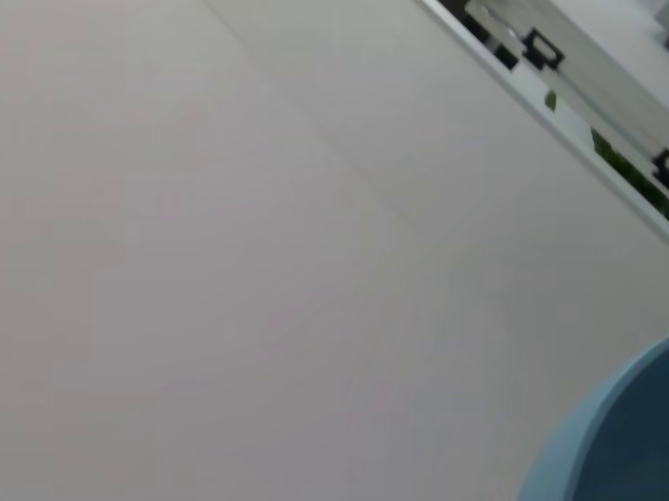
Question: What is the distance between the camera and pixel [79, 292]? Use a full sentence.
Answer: The camera's distance to pixel [79, 292] comes out to 19 inches.

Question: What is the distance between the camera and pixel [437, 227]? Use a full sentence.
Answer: The camera's distance to pixel [437, 227] comes out to 29 inches.

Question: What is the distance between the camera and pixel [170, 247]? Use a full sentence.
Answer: The camera's distance to pixel [170, 247] comes out to 22 inches.

